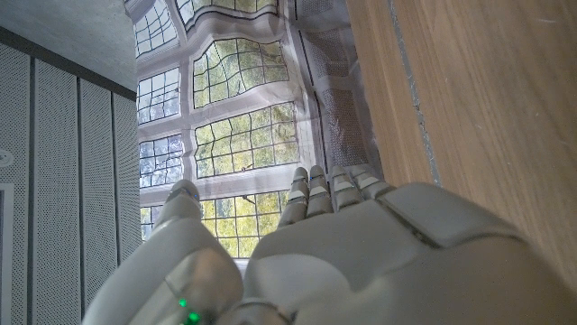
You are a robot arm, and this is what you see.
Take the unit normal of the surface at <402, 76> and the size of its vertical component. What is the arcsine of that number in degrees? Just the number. 90
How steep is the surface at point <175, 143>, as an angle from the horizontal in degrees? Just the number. 80
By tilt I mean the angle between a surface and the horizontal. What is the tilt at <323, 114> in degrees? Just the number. 79
